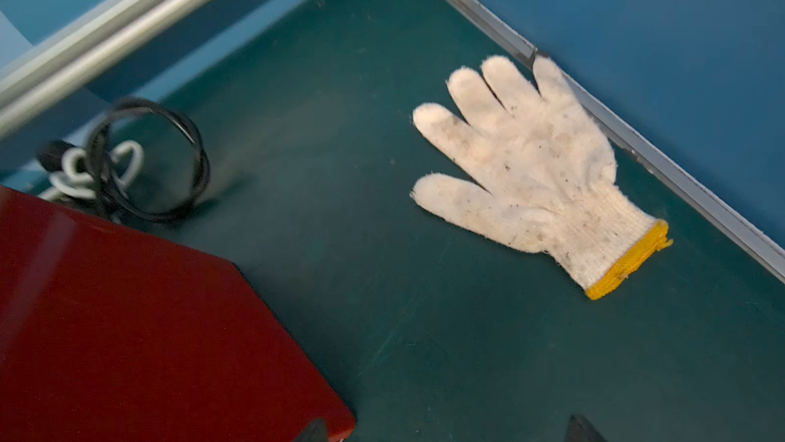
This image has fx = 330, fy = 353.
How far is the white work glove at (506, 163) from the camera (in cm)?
28.2
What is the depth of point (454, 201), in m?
0.265
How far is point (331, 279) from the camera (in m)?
0.266
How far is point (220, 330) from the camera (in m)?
0.195
